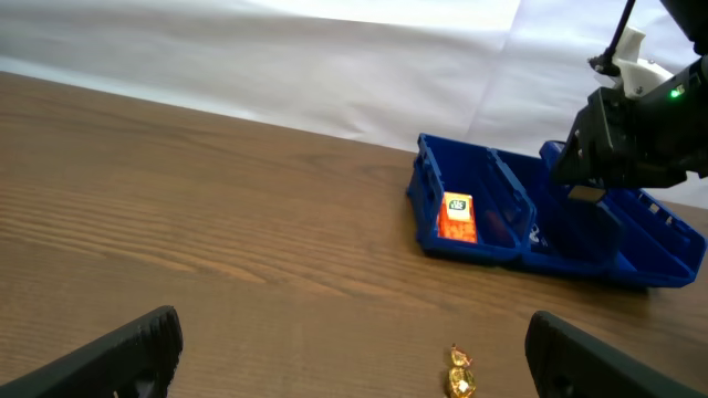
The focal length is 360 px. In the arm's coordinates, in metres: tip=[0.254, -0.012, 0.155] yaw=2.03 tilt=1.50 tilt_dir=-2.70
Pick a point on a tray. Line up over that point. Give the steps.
Tray: pixel (476, 249)
Spot straight below the gripper: below the picture
Gap right in the picture ≈ 0.150 m
Gap up in the picture ≈ 0.238 m
Picture right, in the arm's axes = (cos(yaw), sin(yaw)) = (cos(2.03), sin(2.03)) = (-0.443, 0.896)
Picture up, in the arm's axes = (-sin(yaw), cos(yaw)) = (-0.896, -0.443)
Move = gap right · picture right + gap up · picture up = 0.150 · (-0.443, 0.896) + 0.238 · (-0.896, -0.443) = (-0.280, 0.029) m
New position = tip + move = (0.254, -0.012) + (-0.280, 0.029) = (-0.026, 0.017) m
Length of the move = √((-0.280)² + 0.029²) = 0.281 m
Lined up before the move (within 0.02 m)? 0.281 ≥ 0.02, so no
